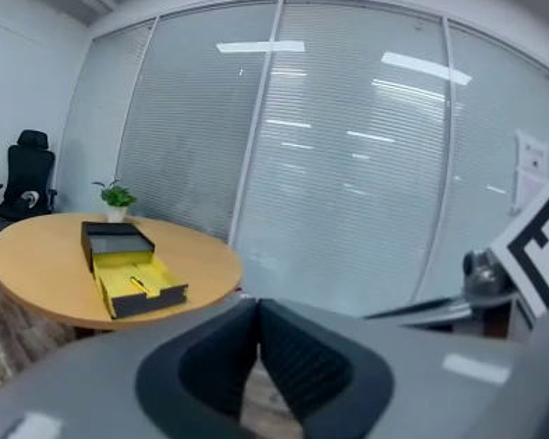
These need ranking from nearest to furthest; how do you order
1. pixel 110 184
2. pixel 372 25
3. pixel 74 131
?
1. pixel 372 25
2. pixel 110 184
3. pixel 74 131

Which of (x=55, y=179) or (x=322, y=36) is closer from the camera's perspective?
(x=322, y=36)

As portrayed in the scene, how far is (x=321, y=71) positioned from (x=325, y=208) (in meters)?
0.79

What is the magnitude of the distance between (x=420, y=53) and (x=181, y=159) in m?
1.64

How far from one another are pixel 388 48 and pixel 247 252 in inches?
58.54

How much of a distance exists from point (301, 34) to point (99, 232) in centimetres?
149.3

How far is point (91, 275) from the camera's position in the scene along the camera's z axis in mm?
458

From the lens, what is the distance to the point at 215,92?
1150 mm

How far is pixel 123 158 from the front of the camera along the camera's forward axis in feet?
4.36

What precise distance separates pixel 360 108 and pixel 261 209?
2.592ft

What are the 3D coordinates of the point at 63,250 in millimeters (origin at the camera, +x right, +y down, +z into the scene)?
(-691, 125, 503)

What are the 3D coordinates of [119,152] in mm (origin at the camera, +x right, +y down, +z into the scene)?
(-1213, -505, 1331)

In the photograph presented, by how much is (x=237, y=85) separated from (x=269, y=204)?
76.2 centimetres

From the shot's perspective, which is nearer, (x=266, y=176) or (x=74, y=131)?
(x=266, y=176)

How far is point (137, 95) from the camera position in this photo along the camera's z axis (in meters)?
1.26

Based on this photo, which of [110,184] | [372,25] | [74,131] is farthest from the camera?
[74,131]

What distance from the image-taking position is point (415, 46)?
90.4 cm

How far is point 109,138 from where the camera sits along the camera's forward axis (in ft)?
4.42

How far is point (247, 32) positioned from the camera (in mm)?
1067

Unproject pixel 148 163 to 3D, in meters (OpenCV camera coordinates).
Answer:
(-0.887, -0.382, 1.288)

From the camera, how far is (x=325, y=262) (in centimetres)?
114.9

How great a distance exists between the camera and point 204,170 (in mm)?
1215

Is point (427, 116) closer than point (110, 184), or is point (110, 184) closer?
point (427, 116)
